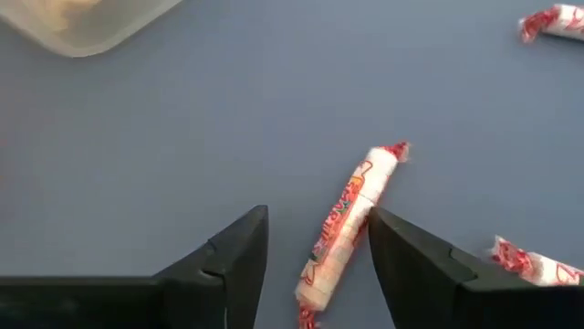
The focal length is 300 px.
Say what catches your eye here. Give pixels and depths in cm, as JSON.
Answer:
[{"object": "pink-and-white candy stick", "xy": [345, 219], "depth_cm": 11.1}]

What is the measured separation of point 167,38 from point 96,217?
0.286 feet

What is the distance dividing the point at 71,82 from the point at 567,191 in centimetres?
22.2

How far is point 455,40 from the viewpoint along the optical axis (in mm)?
142

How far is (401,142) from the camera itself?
0.127 meters

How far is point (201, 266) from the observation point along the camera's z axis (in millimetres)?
62

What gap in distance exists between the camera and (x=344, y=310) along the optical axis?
0.109 meters

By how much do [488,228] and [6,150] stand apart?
20.4 cm

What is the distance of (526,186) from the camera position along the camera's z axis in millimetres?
122

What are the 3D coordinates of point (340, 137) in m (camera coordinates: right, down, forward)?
(0.020, -0.012, 0.128)

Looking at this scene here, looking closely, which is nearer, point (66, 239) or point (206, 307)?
point (206, 307)

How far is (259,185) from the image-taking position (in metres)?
0.122

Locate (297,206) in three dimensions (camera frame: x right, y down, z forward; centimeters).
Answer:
(0.2, 1.7, 12.0)

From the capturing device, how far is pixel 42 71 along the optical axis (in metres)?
0.136

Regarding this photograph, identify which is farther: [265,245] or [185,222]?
[185,222]

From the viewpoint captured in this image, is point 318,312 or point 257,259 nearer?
point 257,259

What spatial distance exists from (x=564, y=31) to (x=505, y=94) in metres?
0.044

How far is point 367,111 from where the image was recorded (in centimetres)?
13.2
